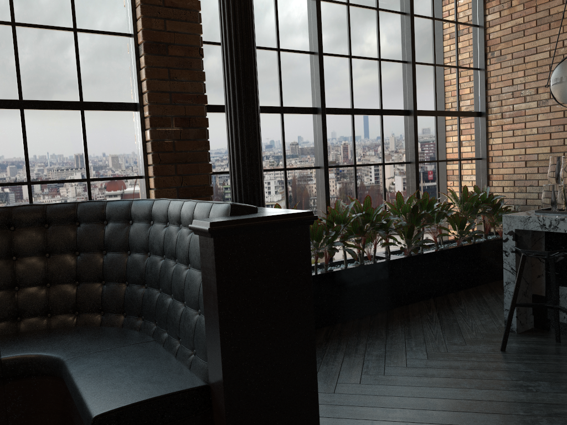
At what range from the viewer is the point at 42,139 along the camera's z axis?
344cm

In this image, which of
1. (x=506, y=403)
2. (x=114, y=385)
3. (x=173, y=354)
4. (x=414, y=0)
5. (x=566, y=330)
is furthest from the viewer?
(x=414, y=0)

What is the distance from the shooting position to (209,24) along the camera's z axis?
13.3ft

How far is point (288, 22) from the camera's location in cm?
446

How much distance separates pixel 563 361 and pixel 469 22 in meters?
4.17

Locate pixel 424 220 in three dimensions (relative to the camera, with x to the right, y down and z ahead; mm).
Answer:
(1406, 80, 4900)

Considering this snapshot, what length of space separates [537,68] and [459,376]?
3.85m

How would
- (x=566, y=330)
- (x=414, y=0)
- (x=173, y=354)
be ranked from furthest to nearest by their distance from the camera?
(x=414, y=0) → (x=566, y=330) → (x=173, y=354)

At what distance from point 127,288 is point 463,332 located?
8.33 ft

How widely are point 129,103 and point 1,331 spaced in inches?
72.2

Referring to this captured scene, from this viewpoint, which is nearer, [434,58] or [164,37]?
[164,37]

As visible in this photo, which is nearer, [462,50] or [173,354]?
[173,354]

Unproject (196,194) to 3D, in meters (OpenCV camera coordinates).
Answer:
(-0.68, -0.14, 3.84)

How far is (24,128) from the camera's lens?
133 inches

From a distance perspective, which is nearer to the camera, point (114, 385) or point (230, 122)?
point (114, 385)

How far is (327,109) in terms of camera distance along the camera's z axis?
4718 mm

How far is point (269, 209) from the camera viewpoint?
220cm

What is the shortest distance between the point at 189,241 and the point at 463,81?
183 inches

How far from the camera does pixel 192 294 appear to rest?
2.16 metres

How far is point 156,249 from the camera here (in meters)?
2.62

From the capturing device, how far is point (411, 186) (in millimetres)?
5376

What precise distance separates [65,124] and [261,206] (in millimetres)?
1679

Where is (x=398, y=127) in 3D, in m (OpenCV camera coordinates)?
(1.24, -0.91, 5.25)
